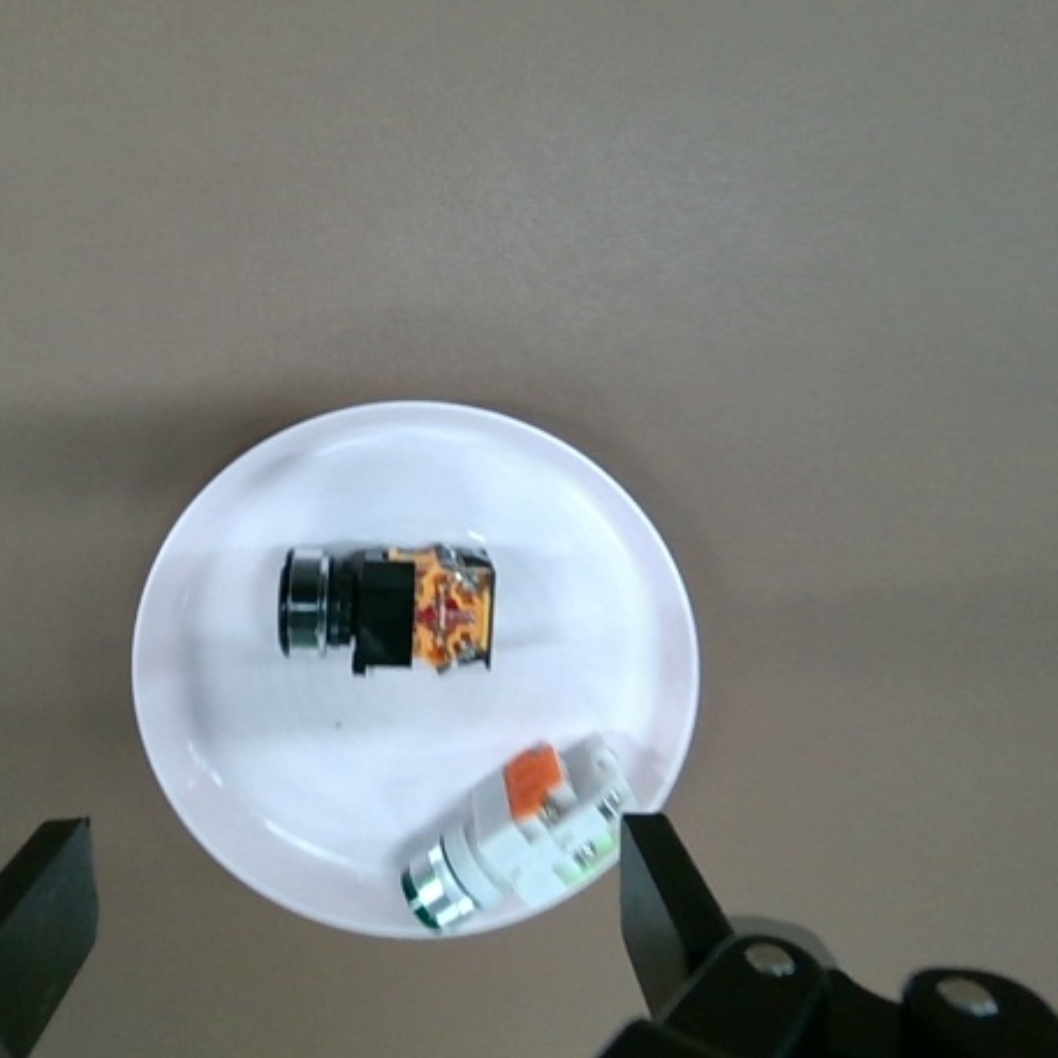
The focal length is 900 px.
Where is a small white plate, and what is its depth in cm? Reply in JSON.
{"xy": [246, 711], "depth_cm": 31.1}
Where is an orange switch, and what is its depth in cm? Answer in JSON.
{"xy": [380, 610], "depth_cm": 27.5}
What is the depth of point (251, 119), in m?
0.276
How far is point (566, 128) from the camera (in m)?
0.275
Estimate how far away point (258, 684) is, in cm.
30.9
